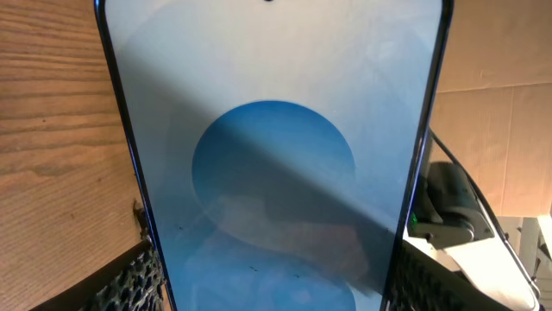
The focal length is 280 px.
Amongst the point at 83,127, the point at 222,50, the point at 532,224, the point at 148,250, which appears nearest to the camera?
the point at 222,50

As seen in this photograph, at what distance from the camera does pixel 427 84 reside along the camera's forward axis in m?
0.063

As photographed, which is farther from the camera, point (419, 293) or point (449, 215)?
point (449, 215)

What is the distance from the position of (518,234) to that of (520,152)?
126.10 inches

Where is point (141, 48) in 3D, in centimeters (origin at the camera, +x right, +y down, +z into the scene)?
(-3.0, -2.4, 6.2)

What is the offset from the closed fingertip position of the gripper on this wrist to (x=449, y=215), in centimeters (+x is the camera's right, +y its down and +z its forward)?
(15.8, 2.1, 15.9)

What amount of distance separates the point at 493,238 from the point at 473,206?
38mm

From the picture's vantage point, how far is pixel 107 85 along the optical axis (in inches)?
10.70

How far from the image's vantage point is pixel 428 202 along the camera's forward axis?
0.264 metres

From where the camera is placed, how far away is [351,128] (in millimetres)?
67

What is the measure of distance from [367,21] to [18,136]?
0.250m

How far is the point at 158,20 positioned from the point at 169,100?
1.7cm

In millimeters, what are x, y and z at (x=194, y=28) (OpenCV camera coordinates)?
(-18, -27, 60)

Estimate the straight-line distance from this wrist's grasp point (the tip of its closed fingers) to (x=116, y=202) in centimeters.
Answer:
24.3

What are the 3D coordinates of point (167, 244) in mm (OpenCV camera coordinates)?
(-32, 26, 82)

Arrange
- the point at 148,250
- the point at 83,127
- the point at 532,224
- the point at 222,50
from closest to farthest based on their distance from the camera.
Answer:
the point at 222,50, the point at 148,250, the point at 83,127, the point at 532,224

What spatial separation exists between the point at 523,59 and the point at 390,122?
3.175 feet

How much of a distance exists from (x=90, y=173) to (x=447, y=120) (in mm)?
924

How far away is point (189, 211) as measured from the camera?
7.7 centimetres

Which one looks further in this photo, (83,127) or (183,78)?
(83,127)

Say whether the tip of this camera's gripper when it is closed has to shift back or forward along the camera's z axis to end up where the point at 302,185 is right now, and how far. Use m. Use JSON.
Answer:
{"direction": "back", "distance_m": 0.023}

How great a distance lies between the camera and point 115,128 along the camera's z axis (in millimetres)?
280

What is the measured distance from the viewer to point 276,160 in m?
0.070

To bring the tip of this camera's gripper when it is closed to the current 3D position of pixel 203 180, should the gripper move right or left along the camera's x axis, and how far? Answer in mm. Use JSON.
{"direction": "left", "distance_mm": 18}

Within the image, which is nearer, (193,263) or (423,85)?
(423,85)

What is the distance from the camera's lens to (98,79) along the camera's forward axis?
264mm

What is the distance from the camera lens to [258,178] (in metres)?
0.073
